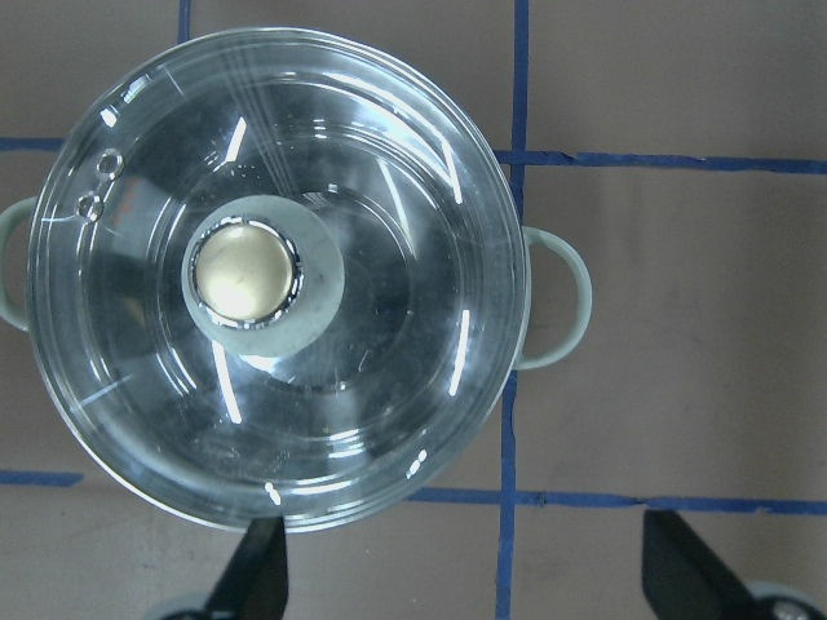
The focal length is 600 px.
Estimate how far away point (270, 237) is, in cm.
23.7
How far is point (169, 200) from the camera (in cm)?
33.5
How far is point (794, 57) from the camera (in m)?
0.42
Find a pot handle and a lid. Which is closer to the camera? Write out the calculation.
Pot handle: at (535, 238), depth: about 32.2 cm
Lid: at (277, 268), depth: about 23.6 cm
Compare the depths: 23.6 < 32.2
Closer: lid
